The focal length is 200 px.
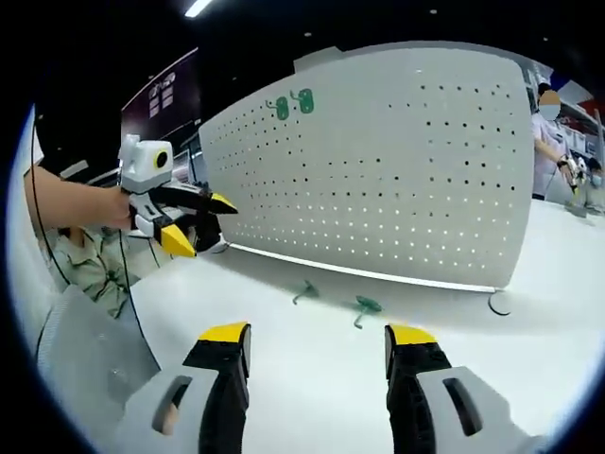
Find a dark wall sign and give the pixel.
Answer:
(163, 93)

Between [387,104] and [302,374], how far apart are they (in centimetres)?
36.1

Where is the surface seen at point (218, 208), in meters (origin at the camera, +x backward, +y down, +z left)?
(-0.279, -0.037, 0.145)

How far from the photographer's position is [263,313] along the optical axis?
0.303 m

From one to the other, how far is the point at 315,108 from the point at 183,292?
0.460 m

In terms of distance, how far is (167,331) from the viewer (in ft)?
0.851

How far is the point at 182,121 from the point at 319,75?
58.6 cm

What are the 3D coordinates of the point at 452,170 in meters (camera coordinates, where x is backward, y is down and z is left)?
(-0.212, -0.083, -0.185)

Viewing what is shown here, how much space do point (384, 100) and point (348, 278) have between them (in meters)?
0.301

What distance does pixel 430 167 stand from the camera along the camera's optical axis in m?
0.227

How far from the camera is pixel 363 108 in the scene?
0.779 ft

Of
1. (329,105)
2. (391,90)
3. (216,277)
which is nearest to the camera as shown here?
(391,90)

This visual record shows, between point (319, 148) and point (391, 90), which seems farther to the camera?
point (319, 148)

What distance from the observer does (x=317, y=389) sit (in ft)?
0.565

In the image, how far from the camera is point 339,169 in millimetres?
300

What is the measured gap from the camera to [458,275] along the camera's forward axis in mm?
259

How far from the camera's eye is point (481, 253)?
0.226 metres

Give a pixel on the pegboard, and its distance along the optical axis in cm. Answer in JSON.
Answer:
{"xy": [378, 160], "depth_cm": 26.5}

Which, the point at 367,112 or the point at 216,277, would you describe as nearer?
the point at 367,112
